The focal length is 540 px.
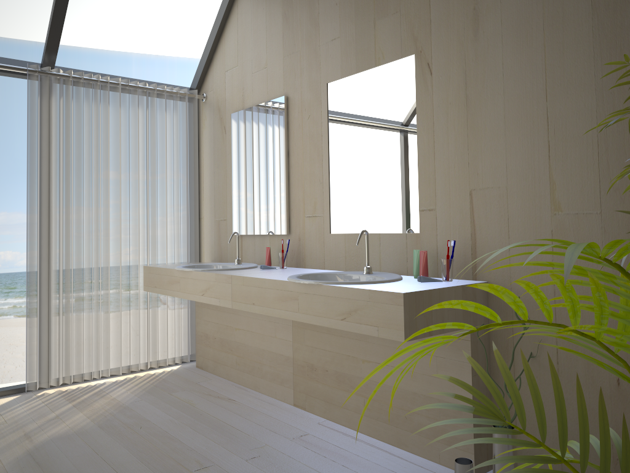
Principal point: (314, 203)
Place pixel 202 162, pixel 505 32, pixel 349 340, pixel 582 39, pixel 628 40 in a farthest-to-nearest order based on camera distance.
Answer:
pixel 202 162
pixel 349 340
pixel 505 32
pixel 582 39
pixel 628 40

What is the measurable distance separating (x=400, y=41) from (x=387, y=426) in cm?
185

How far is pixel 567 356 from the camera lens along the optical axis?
2.03 meters

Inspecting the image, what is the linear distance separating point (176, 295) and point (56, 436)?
1.00 m

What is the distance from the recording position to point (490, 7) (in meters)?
2.31

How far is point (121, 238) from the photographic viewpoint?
3788 millimetres

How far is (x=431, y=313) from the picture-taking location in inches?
81.1

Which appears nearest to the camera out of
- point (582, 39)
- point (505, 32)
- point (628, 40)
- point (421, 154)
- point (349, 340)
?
point (628, 40)

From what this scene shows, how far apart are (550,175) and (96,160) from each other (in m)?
2.91

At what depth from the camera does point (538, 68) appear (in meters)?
2.14

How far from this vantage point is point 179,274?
3.38m

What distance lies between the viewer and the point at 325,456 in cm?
242

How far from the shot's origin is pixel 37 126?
11.5 ft

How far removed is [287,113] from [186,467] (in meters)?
2.05

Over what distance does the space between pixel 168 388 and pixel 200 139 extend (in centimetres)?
189

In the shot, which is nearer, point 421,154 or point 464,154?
point 464,154

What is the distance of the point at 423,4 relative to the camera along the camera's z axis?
259 cm

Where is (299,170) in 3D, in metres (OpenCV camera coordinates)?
(-0.10, -0.20, 3.32)

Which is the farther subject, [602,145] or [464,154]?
[464,154]

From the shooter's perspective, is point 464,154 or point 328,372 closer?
point 464,154

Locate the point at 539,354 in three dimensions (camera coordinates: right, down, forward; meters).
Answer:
(0.88, 0.59, 2.12)

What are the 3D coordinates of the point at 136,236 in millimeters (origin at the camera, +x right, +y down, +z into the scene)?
(-1276, 235, 3887)

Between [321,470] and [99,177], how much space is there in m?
2.45
